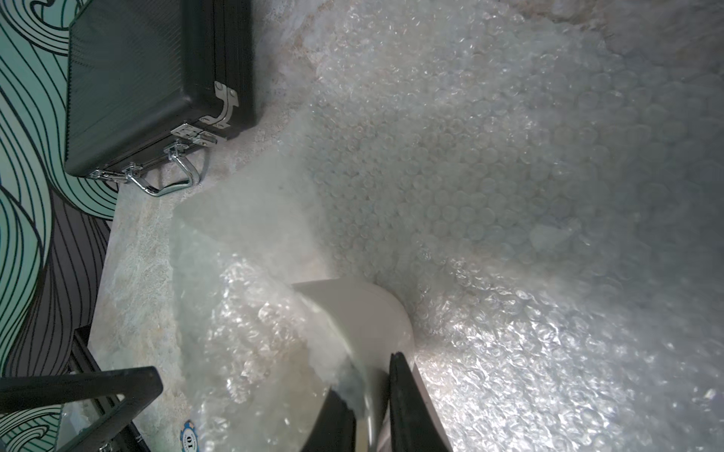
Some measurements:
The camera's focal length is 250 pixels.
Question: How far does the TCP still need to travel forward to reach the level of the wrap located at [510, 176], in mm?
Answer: ~91 millimeters

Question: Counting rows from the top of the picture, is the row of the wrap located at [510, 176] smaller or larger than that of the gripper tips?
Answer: Smaller

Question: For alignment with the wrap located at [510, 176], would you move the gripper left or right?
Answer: Right

